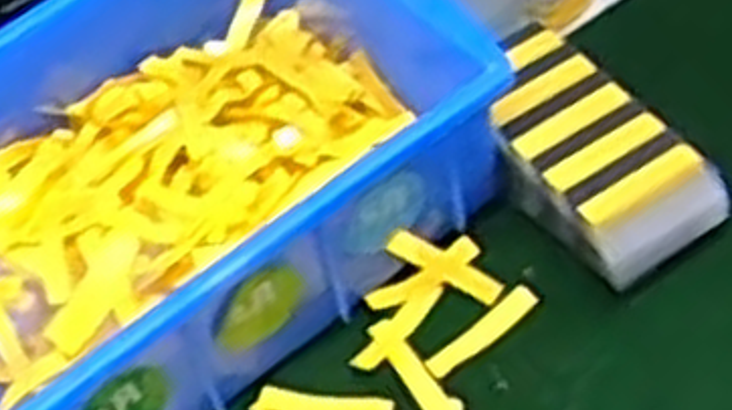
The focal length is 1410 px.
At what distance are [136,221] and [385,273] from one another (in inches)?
3.02

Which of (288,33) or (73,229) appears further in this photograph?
(288,33)

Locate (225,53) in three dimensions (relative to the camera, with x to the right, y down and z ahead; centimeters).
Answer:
(-4.8, -5.2, 47.9)

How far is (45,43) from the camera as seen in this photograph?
1.505 ft

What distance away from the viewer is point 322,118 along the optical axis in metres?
0.447

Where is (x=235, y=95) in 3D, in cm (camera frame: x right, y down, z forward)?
(-4.3, -3.6, 45.9)

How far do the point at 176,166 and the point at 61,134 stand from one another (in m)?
0.047

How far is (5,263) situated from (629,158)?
0.195 meters

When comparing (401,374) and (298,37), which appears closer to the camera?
(401,374)

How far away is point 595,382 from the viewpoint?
405mm

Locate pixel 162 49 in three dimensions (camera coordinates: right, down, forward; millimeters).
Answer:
(-70, -53, 484)

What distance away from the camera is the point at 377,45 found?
0.461 m

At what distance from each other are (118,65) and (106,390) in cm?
13.6

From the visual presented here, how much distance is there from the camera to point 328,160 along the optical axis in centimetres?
43.3

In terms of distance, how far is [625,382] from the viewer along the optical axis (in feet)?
1.330

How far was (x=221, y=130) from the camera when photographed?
0.446m

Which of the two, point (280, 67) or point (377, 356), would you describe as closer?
point (377, 356)

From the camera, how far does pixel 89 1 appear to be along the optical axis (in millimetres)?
463

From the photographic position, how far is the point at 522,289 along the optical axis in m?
0.426

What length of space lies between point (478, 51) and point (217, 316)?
10.6 centimetres

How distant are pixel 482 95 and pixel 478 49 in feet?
0.052
